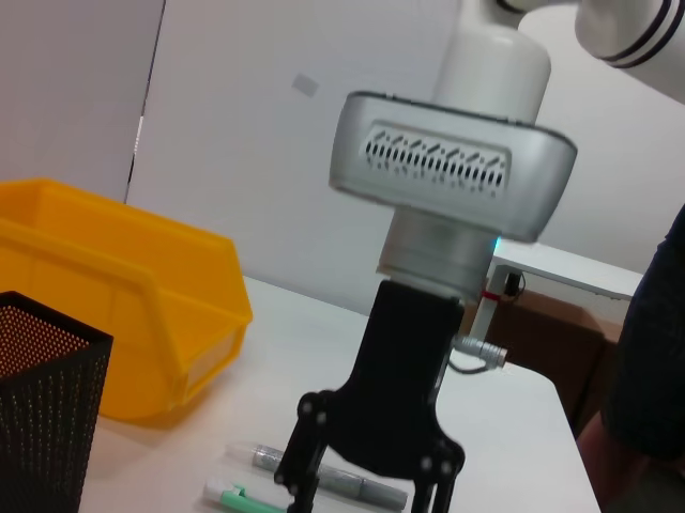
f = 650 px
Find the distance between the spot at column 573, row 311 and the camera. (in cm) 257.6 centimeters
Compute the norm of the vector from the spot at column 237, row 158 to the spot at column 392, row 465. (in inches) 23.2 inches
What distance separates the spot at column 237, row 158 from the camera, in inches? 33.1 inches
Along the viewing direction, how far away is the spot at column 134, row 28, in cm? 75.4 centimeters
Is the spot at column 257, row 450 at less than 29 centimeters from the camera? no
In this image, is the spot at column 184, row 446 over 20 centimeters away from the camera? yes
